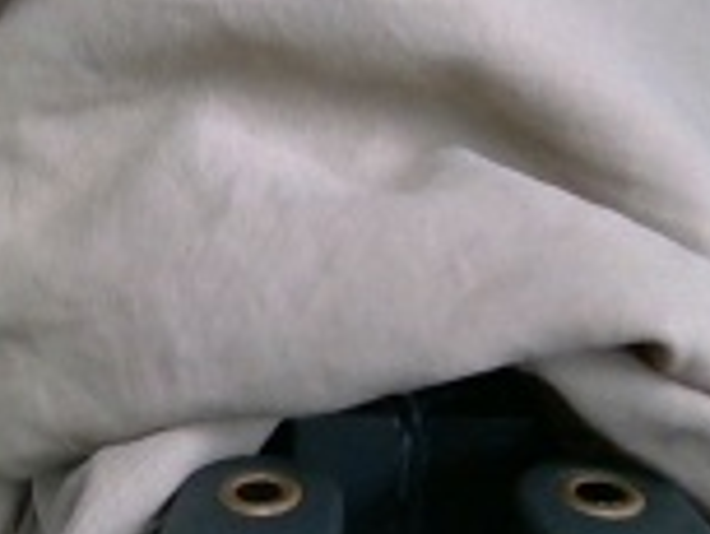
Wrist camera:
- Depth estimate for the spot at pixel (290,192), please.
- 8.3 cm
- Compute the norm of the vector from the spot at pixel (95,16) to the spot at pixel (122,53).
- 0.4 cm
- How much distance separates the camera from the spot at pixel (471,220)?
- 8.2 cm
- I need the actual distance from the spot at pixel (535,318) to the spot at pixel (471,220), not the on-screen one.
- 0.9 cm
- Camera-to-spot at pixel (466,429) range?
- 8.6 cm
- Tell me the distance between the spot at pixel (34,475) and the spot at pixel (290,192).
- 3.6 cm
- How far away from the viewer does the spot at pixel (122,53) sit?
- 8.6 cm
